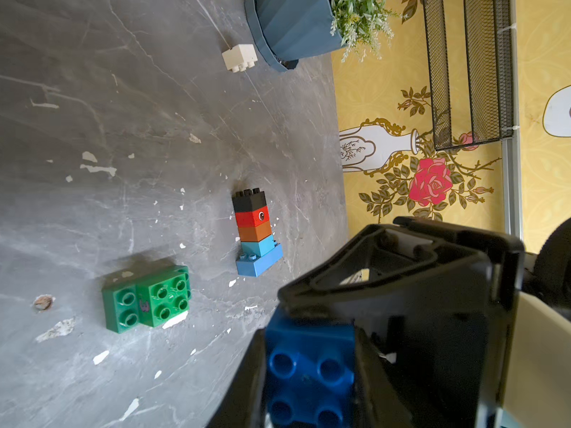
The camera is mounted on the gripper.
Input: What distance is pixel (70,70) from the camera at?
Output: 19.1 centimeters.
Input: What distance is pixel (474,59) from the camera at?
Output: 46.9 centimeters.
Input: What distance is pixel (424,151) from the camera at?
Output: 63.6 centimeters.
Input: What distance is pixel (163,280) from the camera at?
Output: 20.6 centimeters.
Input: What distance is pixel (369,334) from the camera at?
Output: 11.0 centimeters.
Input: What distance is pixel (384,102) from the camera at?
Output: 66.5 centimeters.
